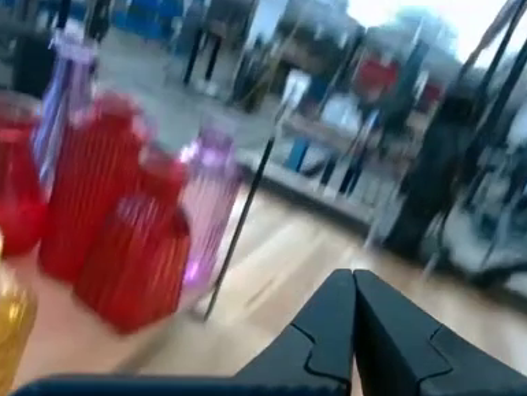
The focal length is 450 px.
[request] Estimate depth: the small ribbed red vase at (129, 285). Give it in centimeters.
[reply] About 27.9 cm.
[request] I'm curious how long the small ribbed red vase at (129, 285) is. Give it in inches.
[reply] About 4.1 in, I think.
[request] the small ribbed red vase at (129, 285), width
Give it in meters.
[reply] Around 0.057 m, I'd say.
